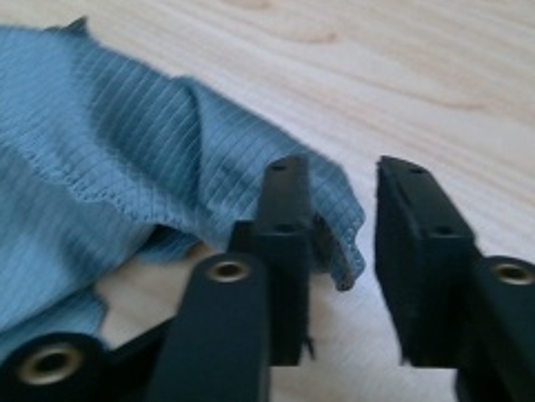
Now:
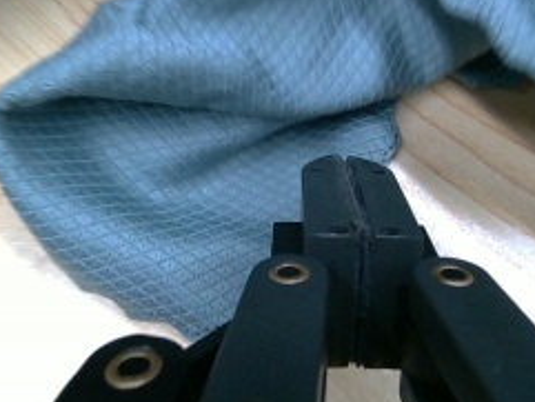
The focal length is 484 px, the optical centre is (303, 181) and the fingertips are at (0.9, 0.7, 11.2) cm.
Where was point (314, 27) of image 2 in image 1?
out of view
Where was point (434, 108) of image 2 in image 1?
[148, 277]
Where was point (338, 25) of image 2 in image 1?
[14, 244]
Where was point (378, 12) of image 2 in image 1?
[50, 221]
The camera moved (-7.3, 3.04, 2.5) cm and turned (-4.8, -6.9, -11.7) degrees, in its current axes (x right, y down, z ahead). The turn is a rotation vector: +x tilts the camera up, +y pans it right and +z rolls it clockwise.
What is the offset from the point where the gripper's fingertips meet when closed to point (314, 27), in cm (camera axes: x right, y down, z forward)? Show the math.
Same point in image 1: out of view, so can't triangulate
Estimated depth ≈ 11.8 cm
Right of the camera = (x - centre x) * depth / focal length = (314 - 303) * 11.8 / 484 = 0.3 cm
Down from the camera = (y - centre y) * depth / focal length = (27 - 181) * 11.8 / 484 = -3.8 cm
Offset = (right, down, depth) - fingertips = (0.3, -3.8, 11.8) - (0.9, 0.7, 11.2) = (-0.6, -4.5, 0.6) cm
If I closed now, would that point be between the fingertips? no
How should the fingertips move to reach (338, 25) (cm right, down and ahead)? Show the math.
Same point in image 1: (14, 244)
Lens distortion: small
With the camera's turn undone = (14, 244) rotated by (4.8, 6.9, 11.7) degrees = (86, 150)
Disparity in x = 86 - 338 = -252 px
Pixels from centre = 86 - 303 = -217 px
Depth = (focal length * move right - pixels from centre * move ahead) / disparity = (484 * (-7.3) - (-217) * 2.5) / (-252) = (-3533.2 - (-542.5)) / (-252) = -2990.7 / (-252) = 11.9 cm
Right of the camera = (x - centre x) * depth / focal length = (338 - 303) * 11.9 / 484 = 0.9 cm
Down from the camera = (y - centre y) * depth / focal length = (25 - 181) * 11.9 / 484 = -3.8 cm
Offset = (right, down, depth) - fingertips = (0.9, -3.8, 11.9) - (0.9, 0.7, 11.2) = (0.0, -4.5, 0.7) cm
If I closed now, would that point be between the fingertips? no
